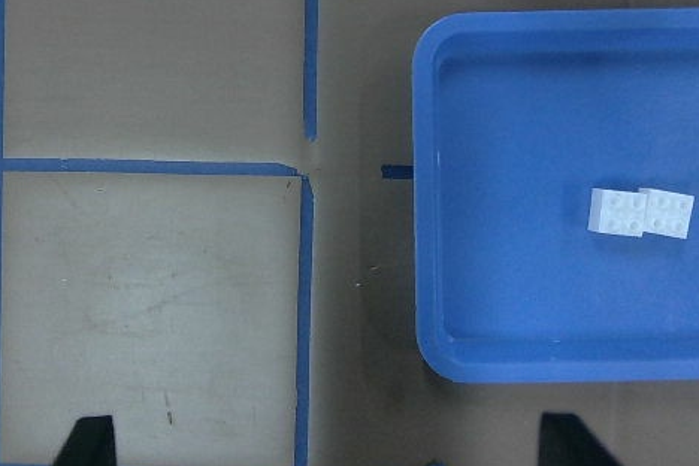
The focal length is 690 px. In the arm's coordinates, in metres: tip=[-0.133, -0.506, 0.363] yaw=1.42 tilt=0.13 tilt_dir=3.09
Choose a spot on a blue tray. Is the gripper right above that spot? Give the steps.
Blue tray: pixel (539, 109)
Going straight down, the gripper lands at: (304, 256)
Offset right in the image ≈ 0.181 m
Offset up in the image ≈ 0.109 m
Image right, in the arm's axes = (cos(yaw), sin(yaw)) = (cos(1.42), sin(1.42)) = (0.150, 0.989)
Image up, in the arm's axes = (-sin(yaw), cos(yaw)) = (-0.989, 0.150)
Move = offset right · image right + offset up · image up = 0.181 · (0.150, 0.989) + 0.109 · (-0.989, 0.150) = (-0.081, 0.195) m
New position = tip + move = (-0.133, -0.506) + (-0.081, 0.195) = (-0.214, -0.311) m
Distance to move = √((-0.081)² + 0.195²) = 0.211 m
Lined up (within 0.02 m)? 0.211 ≥ 0.02, so no
